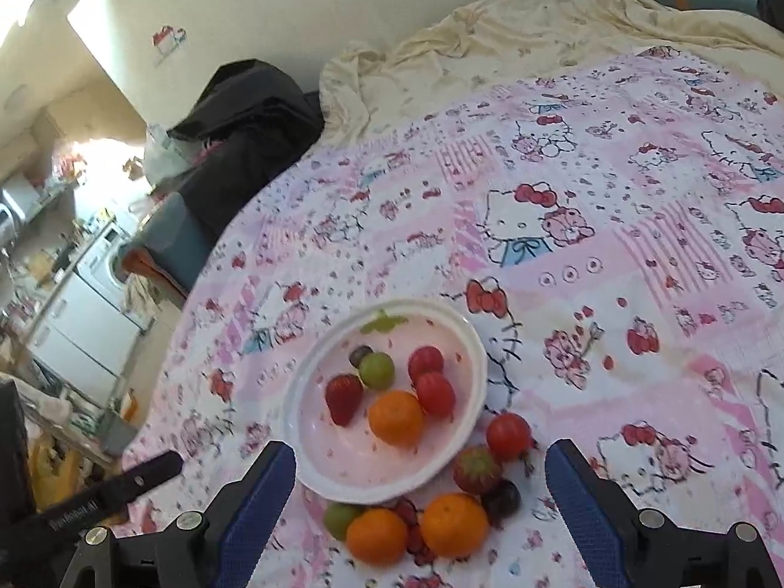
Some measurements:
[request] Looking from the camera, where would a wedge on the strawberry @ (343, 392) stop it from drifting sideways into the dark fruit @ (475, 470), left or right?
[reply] right
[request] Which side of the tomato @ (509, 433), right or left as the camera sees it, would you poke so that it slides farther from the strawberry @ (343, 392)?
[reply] left
